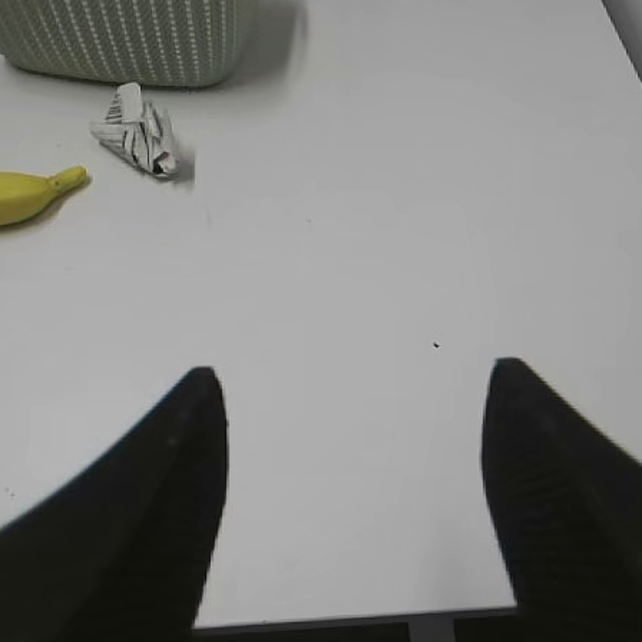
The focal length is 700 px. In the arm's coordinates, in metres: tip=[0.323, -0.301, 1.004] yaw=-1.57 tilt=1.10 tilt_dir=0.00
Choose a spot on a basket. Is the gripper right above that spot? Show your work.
Basket: at (106, 19)
Spot straight below the gripper: below the image
Offset right in the image ≈ -0.155 m
Offset up in the image ≈ 0.355 m
Image right, in the arm's axes = (cos(yaw), sin(yaw)) = (cos(-1.57), sin(-1.57)) = (0.001, -1.000)
Image up, in the arm's axes = (-sin(yaw), cos(yaw)) = (1.000, 0.001)
Move = offset right · image right + offset up · image up = -0.155 · (0.001, -1.000) + 0.355 · (1.000, 0.001) = (0.355, 0.155) m
New position = tip + move = (0.323, -0.301) + (0.355, 0.155) = (0.678, -0.146) m
Length of the move = √(0.355² + 0.155²) = 0.387 m
Lined up (within 0.02 m)? 0.387 ≥ 0.02, so no
